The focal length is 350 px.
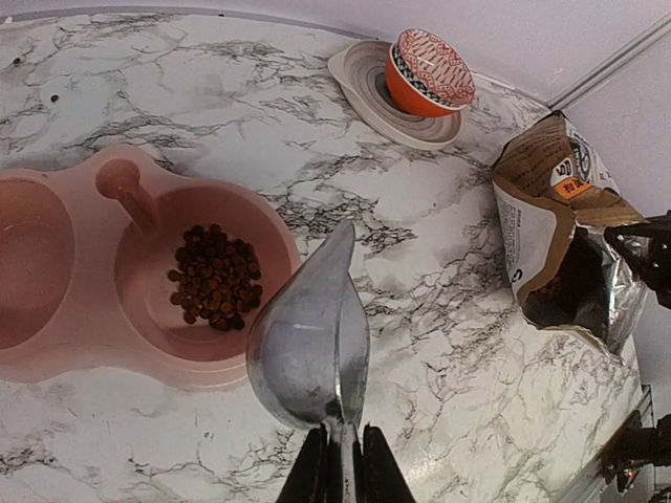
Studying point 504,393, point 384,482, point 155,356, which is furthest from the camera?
point 504,393

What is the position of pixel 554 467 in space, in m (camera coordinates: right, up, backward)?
(0.288, -0.285, -0.364)

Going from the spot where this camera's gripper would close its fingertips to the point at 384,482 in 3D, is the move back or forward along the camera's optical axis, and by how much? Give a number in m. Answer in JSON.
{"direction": "back", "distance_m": 0.029}

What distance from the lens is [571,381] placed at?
1.399ft

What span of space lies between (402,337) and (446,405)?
0.086 m

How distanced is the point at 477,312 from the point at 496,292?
4.6 cm

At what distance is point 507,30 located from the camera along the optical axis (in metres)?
0.511

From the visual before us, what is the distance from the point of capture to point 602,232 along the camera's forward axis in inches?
11.08

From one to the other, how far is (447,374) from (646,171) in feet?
2.273

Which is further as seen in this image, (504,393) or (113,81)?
(504,393)

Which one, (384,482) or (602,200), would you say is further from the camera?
(602,200)

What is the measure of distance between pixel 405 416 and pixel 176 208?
26.5 centimetres

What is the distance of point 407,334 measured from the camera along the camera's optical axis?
1.086 feet

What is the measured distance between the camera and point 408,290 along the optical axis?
13.70 inches

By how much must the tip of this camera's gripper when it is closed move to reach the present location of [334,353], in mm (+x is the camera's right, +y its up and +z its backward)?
(-3, 27, -3)

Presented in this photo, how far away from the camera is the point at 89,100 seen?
26.3 centimetres

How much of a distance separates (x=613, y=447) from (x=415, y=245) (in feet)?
1.773

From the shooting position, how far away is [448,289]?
1.216ft

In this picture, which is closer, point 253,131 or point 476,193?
point 253,131

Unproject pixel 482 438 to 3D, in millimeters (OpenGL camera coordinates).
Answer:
(153, -195, -330)

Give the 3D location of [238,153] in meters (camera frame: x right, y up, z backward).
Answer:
(-0.098, 0.099, -0.316)

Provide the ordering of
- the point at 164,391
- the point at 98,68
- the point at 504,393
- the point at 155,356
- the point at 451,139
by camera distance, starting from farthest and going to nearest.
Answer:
the point at 451,139, the point at 504,393, the point at 98,68, the point at 164,391, the point at 155,356

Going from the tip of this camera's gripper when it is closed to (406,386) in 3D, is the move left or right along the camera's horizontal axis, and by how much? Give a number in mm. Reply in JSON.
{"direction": "right", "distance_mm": 59}

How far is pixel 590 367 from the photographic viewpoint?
45.9cm

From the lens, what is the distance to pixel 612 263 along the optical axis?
28.4cm

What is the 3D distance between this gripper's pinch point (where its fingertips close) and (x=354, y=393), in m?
0.015

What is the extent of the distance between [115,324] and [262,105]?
265 millimetres
